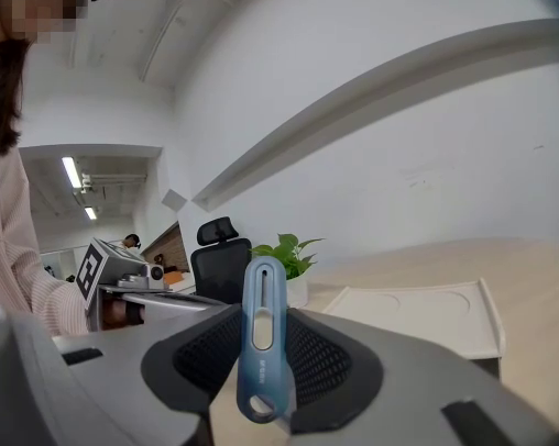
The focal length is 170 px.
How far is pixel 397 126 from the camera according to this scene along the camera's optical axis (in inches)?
23.72

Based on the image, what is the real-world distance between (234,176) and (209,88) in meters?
0.831

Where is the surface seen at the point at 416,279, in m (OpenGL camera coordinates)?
(0.388, -0.158, -0.388)

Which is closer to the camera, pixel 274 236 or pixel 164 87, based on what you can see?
pixel 274 236

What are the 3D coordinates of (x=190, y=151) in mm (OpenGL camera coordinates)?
(-844, 698, -1393)

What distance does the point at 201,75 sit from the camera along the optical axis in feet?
3.837

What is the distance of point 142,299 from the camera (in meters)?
0.113

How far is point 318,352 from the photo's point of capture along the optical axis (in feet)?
0.229

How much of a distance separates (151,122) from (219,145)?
111.1cm

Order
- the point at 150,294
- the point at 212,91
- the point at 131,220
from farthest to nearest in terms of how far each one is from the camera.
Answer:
the point at 131,220
the point at 212,91
the point at 150,294

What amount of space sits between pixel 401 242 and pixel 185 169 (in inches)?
72.28

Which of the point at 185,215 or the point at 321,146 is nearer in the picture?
the point at 321,146

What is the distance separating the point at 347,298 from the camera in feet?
0.955

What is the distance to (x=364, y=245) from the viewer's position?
77.9cm

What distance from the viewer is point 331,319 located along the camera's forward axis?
86 millimetres

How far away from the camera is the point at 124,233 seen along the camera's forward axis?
156.72 inches

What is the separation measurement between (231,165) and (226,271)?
29.48 inches

